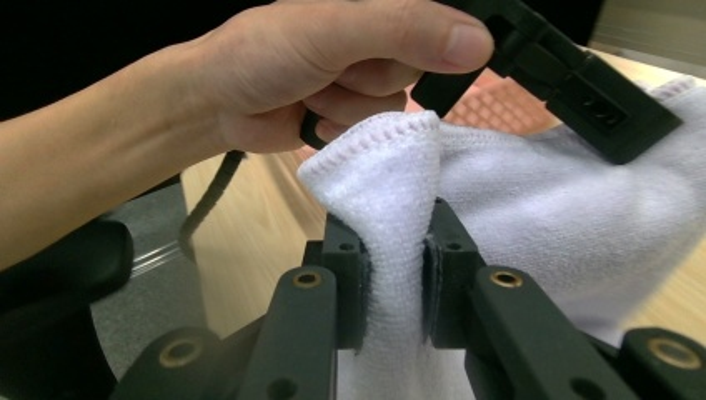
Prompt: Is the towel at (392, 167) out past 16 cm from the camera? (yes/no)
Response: no

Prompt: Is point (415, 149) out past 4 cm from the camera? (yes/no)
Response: yes

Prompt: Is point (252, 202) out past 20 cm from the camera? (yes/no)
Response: yes

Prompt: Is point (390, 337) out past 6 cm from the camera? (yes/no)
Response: yes

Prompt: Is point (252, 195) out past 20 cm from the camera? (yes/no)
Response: yes

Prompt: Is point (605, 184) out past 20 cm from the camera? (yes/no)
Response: no

